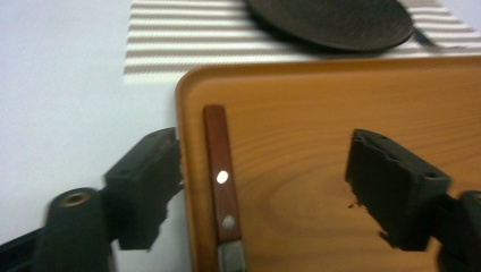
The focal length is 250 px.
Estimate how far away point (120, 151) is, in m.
0.163
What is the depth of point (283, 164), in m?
0.169
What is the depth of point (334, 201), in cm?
15.7
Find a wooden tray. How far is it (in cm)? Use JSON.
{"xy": [297, 104], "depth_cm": 20.5}
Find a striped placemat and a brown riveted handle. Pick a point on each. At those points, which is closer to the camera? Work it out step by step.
Striped placemat: pixel (190, 34), depth ≈ 25.5 cm
Brown riveted handle: pixel (227, 228), depth ≈ 12.9 cm
Comparison: 12.9 < 25.5
Answer: brown riveted handle
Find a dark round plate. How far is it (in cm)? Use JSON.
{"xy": [361, 25], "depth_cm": 29.5}
